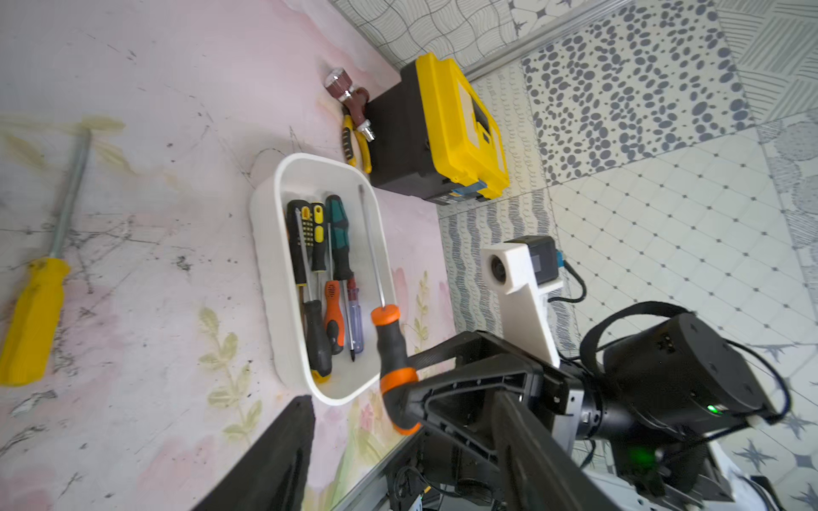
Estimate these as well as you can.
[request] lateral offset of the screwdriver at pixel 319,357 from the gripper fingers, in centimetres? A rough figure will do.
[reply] Something like 9 centimetres left.
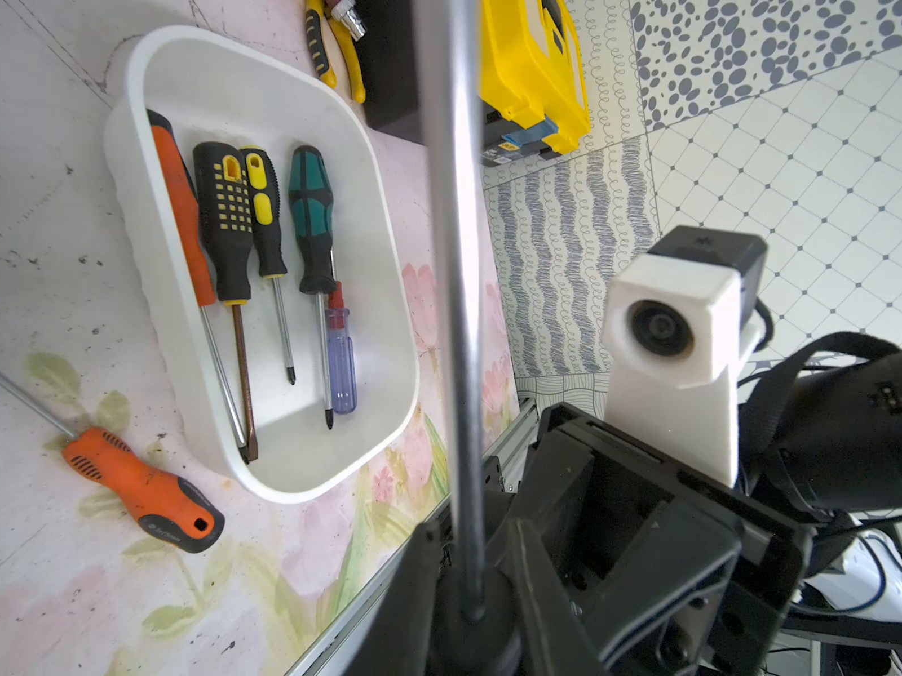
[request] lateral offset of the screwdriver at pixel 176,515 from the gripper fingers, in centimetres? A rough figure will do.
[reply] Something like 15 centimetres left.
